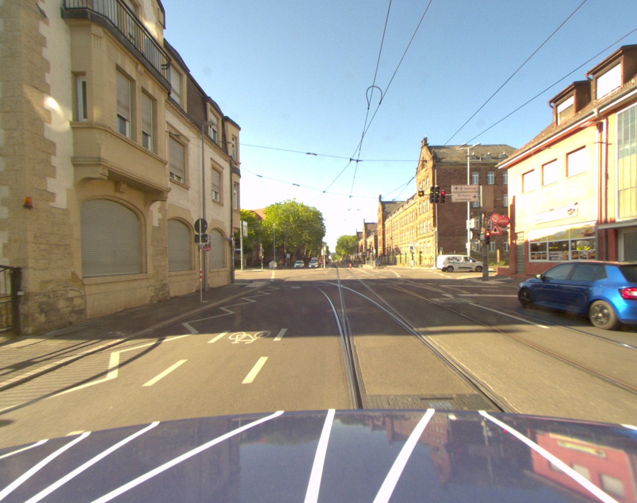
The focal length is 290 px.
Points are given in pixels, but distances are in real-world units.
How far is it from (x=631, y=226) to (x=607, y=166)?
312cm

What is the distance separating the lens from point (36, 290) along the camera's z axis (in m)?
6.90

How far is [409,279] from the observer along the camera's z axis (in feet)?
68.3

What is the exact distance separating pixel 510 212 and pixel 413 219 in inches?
1912

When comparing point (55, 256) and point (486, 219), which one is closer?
point (55, 256)

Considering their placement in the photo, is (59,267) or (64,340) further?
(59,267)

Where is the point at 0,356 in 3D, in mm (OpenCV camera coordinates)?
(-5908, 1977, 5694)

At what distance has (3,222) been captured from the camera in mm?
6717

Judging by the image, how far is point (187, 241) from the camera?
14.5 m

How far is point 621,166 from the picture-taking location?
11209 millimetres

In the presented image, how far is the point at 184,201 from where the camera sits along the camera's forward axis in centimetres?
1409

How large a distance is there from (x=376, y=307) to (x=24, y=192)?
30.3 ft

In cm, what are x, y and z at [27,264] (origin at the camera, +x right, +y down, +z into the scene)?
(-633, 31, 673)

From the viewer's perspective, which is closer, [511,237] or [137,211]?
[137,211]

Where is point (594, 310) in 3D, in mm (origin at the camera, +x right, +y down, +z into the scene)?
(5802, 1248, 5829)

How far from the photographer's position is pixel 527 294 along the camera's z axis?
7.98m

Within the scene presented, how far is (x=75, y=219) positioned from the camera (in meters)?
8.00

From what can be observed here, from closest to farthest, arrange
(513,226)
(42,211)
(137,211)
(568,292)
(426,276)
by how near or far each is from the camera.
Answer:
1. (568,292)
2. (42,211)
3. (137,211)
4. (513,226)
5. (426,276)

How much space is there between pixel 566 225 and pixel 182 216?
18461mm

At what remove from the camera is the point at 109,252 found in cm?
934

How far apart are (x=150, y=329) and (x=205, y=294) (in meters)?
6.87

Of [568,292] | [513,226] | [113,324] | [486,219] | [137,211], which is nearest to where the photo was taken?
[568,292]

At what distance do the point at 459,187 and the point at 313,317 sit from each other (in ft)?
49.2
